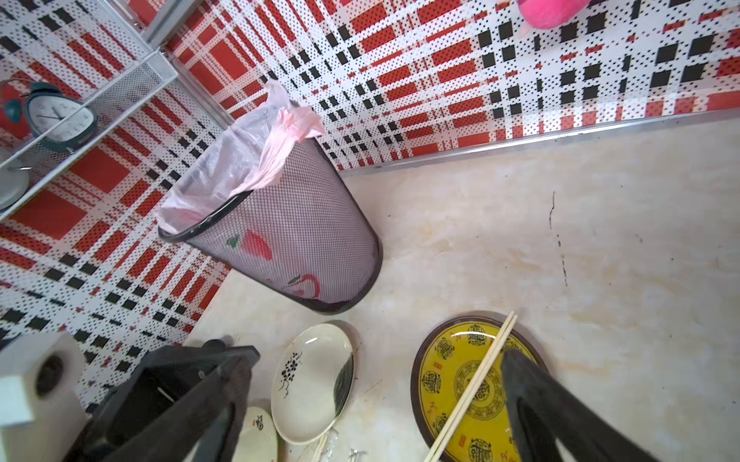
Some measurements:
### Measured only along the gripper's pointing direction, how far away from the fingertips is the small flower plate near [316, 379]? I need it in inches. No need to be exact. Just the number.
8

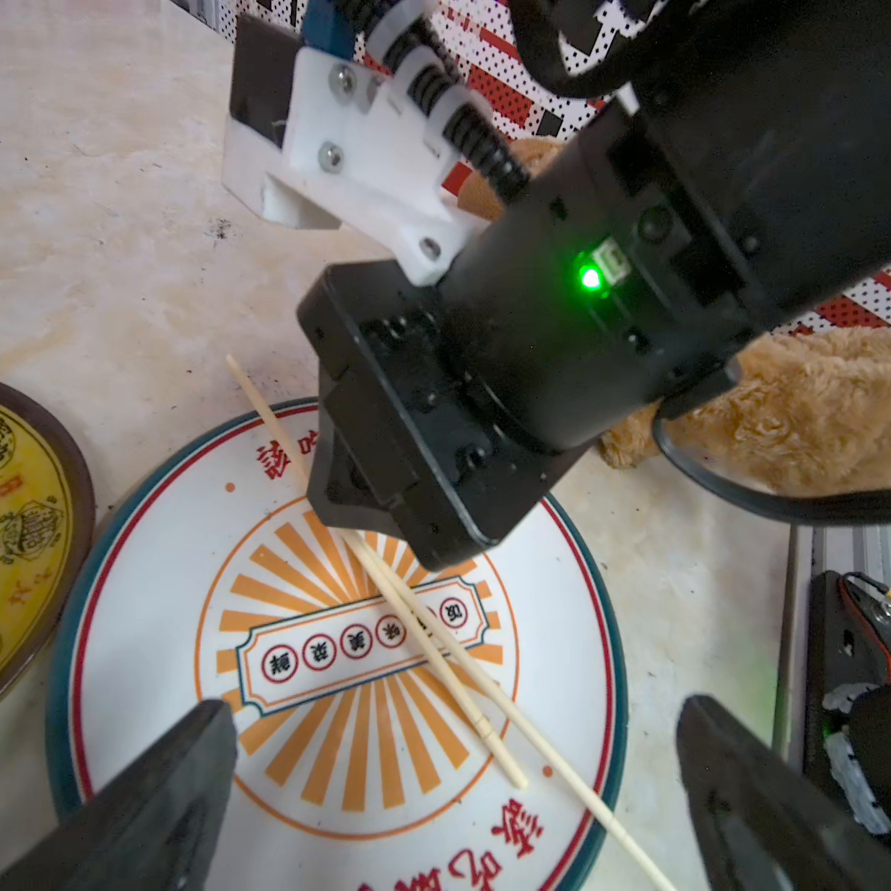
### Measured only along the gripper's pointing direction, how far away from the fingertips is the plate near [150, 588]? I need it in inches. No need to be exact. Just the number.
3

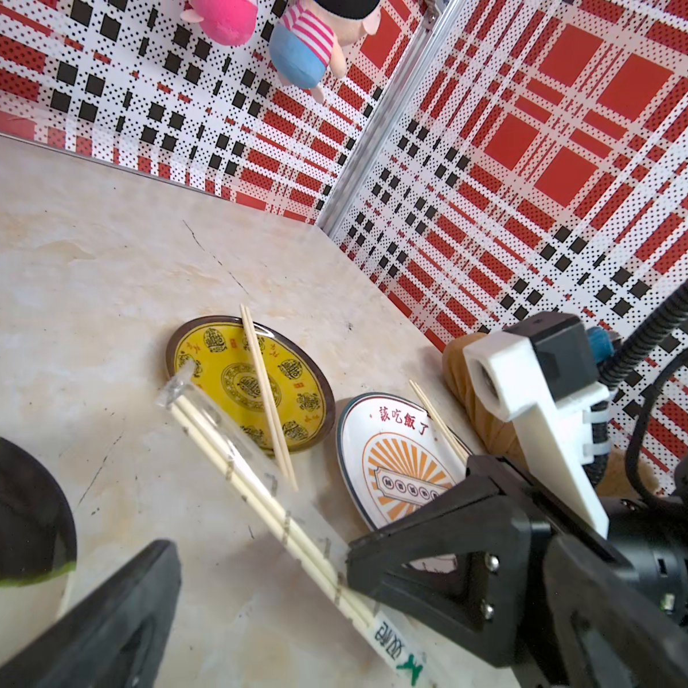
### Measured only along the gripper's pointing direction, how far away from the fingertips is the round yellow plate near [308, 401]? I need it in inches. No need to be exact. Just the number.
9

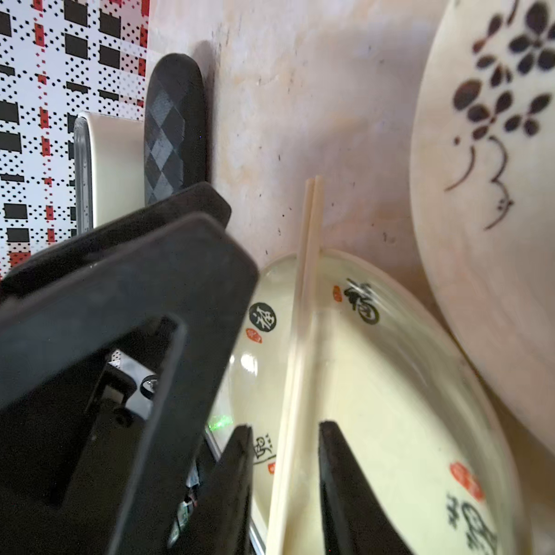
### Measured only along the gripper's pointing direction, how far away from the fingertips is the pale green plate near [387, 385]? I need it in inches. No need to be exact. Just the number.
1

